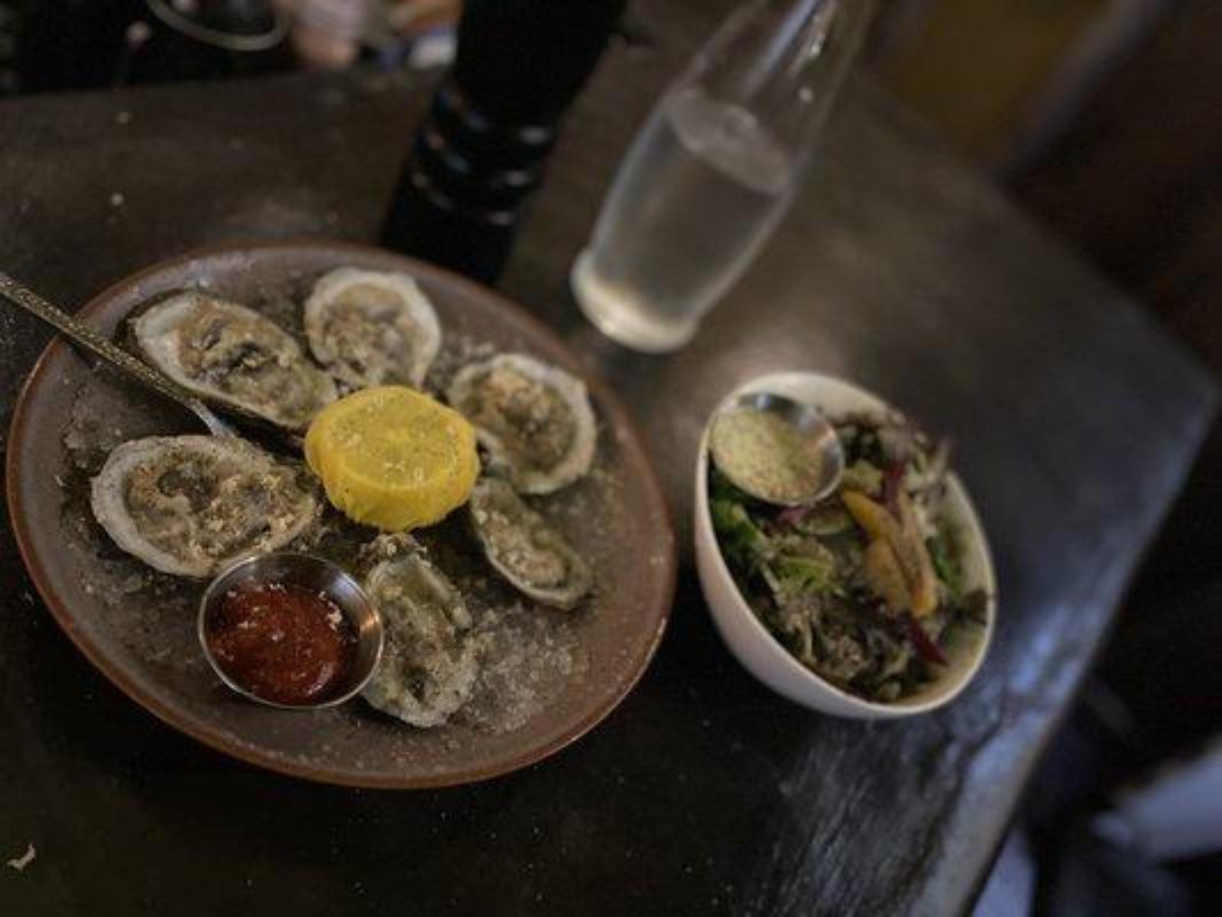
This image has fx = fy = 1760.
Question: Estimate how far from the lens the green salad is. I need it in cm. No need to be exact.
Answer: 80 cm.

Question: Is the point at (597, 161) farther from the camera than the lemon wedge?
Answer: Yep

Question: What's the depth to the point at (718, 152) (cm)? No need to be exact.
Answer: That's 85 cm.

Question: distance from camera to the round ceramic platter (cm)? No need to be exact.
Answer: The depth is 65 cm.

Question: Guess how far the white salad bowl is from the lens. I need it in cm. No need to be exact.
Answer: Roughly 73 cm from the viewpoint.

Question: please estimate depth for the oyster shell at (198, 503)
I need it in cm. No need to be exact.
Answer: 67 cm from the camera.

